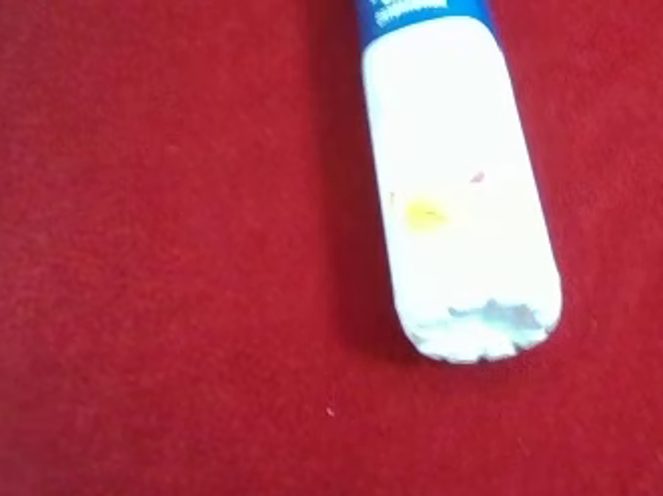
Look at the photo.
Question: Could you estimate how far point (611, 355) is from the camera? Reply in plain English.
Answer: Maybe 380 mm.

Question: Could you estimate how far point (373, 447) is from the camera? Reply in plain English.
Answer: Maybe 372 mm.

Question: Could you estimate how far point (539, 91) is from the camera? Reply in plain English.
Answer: Maybe 432 mm.

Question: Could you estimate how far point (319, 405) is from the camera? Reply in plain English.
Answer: Maybe 380 mm.

